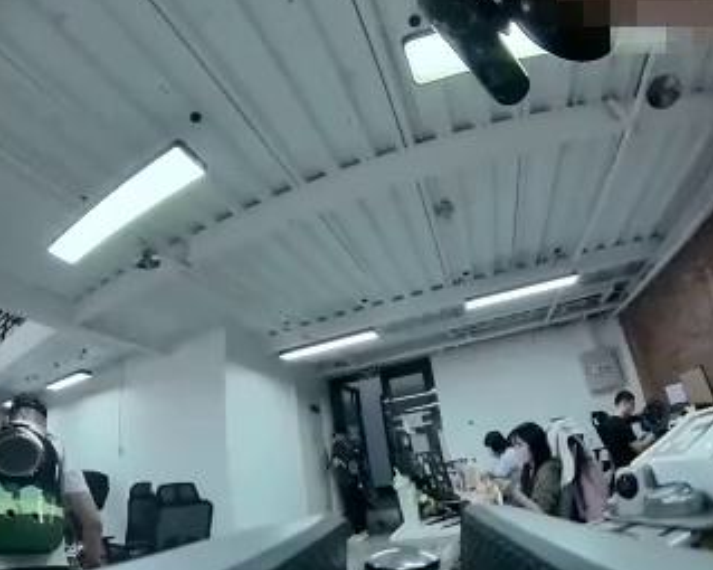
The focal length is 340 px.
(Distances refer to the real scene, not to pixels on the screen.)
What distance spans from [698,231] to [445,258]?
2716 mm

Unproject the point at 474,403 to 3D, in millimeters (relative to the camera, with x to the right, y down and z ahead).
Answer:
(1533, 1529, 4026)

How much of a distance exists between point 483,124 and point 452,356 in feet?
10.448

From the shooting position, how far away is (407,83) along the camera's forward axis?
1.724m

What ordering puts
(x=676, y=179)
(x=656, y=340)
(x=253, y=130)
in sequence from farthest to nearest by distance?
(x=656, y=340) → (x=676, y=179) → (x=253, y=130)

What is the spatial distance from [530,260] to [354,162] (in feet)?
7.970

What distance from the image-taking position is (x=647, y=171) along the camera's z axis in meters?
2.280

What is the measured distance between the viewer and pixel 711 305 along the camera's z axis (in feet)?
7.636

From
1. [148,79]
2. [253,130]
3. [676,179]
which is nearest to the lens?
[148,79]

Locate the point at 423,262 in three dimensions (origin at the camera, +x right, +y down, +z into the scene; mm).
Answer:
(664, -234, 3360)

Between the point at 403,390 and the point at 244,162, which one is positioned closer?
the point at 244,162

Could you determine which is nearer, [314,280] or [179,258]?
[179,258]

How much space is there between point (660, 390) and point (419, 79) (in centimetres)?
474.1

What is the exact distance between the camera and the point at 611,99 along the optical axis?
175.2 centimetres

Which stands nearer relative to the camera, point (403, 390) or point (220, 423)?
point (220, 423)

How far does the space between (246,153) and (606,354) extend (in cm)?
471.6

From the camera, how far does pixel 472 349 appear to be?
4364 mm

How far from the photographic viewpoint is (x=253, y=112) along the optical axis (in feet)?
5.845

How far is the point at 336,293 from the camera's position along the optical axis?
3721 millimetres

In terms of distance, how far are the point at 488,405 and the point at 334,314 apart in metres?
2.322

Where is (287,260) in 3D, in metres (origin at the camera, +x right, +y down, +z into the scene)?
(-0.612, -0.223, 3.032)

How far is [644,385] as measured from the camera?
343.7 cm

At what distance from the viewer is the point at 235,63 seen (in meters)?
1.518
